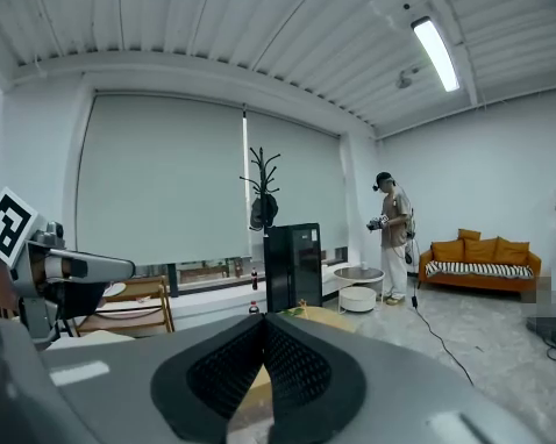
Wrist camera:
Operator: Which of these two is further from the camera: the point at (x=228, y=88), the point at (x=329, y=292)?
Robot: the point at (x=329, y=292)
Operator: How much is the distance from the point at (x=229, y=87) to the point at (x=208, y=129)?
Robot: 0.55 m
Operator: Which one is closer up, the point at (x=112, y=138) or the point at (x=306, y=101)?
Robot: the point at (x=112, y=138)
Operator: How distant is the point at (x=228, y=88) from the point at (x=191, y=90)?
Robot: 0.42 m
